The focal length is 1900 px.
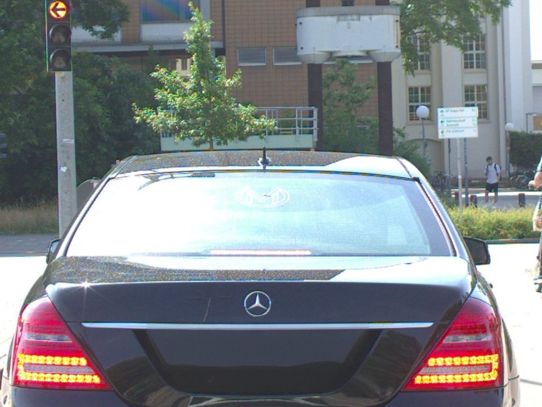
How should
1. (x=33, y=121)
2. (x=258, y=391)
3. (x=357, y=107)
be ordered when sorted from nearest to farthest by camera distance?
(x=258, y=391)
(x=33, y=121)
(x=357, y=107)

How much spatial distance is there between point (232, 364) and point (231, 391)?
0.38 ft

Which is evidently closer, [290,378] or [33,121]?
[290,378]

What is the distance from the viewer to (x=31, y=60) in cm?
5970

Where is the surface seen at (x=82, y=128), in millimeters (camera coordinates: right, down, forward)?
(-6013, -2369, 60677)

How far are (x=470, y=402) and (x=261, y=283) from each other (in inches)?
30.3

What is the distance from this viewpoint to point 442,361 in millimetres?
6069

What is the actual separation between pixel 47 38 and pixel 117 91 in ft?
10.2

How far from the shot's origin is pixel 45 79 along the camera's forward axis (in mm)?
59959

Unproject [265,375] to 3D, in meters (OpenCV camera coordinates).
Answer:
(-0.02, 0.54, 6.02)

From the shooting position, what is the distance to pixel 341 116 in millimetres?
70941

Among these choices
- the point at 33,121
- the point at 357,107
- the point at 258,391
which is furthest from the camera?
the point at 357,107

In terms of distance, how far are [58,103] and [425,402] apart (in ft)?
181

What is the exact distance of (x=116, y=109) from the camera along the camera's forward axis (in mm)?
61692

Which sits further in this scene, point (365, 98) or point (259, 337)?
point (365, 98)

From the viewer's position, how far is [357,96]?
73.7 metres

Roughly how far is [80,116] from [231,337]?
55.0 meters

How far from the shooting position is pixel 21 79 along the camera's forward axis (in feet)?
196

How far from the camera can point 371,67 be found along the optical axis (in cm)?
7408

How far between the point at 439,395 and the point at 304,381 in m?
0.43

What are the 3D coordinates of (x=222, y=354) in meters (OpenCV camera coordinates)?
(-0.15, 0.48, 6.05)

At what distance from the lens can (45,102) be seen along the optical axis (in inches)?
2492

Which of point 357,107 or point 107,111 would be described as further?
point 357,107
